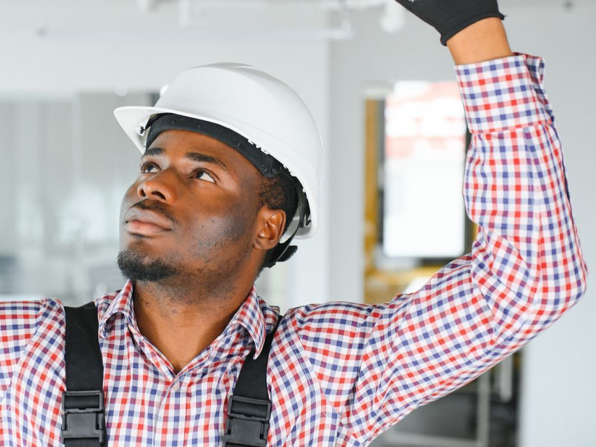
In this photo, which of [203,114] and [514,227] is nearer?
[514,227]

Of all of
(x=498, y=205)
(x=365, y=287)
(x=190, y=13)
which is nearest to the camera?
(x=498, y=205)

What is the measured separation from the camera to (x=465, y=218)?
23.6ft

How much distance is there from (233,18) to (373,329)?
334 cm

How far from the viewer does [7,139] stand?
466 centimetres

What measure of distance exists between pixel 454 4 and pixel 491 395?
21.7 ft

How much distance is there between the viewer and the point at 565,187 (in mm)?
1203

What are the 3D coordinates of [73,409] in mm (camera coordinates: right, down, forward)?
(-335, 276, 1360)

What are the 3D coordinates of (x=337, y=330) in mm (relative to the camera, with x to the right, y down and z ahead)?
(62, 168, 1463)

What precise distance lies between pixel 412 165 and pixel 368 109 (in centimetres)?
62

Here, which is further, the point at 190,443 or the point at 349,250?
the point at 349,250

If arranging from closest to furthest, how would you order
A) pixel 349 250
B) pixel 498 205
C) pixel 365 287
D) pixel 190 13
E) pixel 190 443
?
pixel 498 205 < pixel 190 443 < pixel 190 13 < pixel 349 250 < pixel 365 287

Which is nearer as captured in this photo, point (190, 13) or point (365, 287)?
point (190, 13)

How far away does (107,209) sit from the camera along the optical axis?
4.77 meters

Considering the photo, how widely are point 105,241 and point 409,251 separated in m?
2.86

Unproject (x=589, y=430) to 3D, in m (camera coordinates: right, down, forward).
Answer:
(1.68, 1.19, 5.52)

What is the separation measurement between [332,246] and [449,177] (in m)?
1.90

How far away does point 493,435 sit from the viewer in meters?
6.92

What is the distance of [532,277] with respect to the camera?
3.98 ft

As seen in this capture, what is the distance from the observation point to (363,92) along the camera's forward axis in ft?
16.9

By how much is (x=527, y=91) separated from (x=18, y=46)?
3750 mm

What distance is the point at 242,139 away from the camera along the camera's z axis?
148cm

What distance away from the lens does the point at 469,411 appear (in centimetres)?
725
